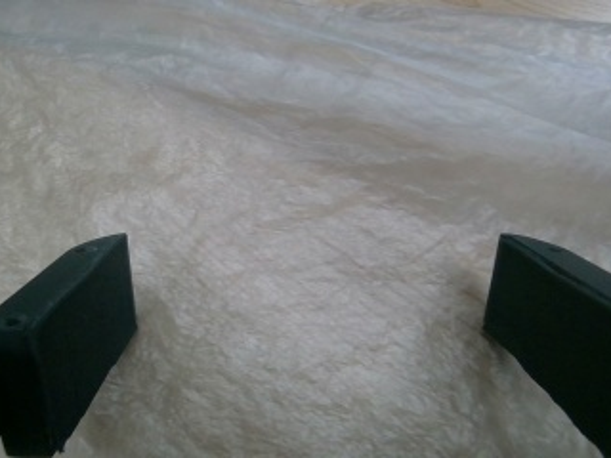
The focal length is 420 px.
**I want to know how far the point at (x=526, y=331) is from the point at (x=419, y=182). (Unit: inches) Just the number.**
3

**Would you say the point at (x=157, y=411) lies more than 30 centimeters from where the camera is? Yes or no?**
no

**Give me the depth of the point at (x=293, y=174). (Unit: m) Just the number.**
0.15

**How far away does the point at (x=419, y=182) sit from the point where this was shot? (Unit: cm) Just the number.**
15

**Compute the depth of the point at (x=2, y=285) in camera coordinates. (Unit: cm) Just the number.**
13

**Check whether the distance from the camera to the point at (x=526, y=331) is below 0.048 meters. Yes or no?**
no

